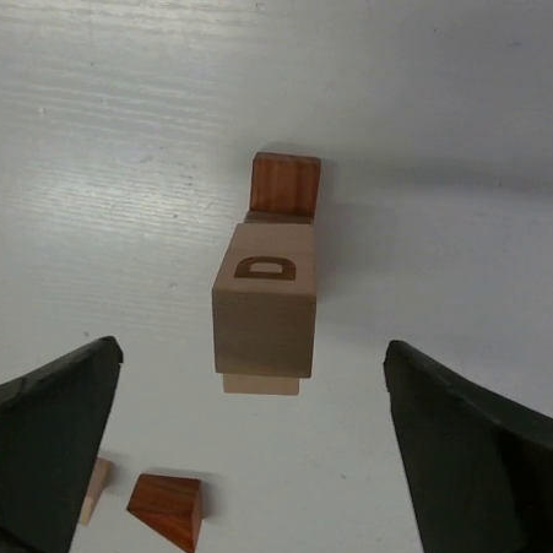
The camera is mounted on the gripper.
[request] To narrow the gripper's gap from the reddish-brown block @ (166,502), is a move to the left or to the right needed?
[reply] left
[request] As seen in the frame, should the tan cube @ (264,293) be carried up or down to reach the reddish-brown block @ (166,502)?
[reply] down
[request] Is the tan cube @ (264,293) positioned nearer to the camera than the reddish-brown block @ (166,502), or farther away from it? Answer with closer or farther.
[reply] closer
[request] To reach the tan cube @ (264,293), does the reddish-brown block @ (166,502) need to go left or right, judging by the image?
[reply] right
